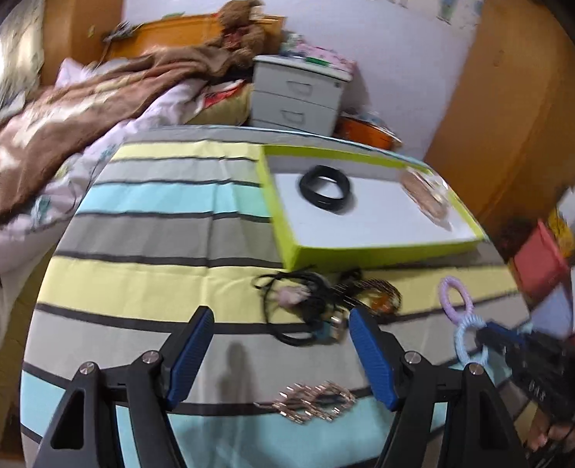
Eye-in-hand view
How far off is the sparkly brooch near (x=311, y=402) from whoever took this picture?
115 mm

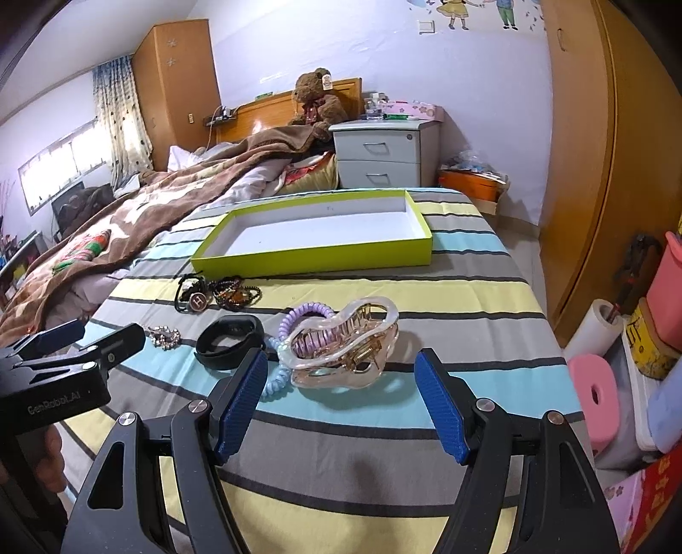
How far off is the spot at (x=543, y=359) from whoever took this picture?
156 mm

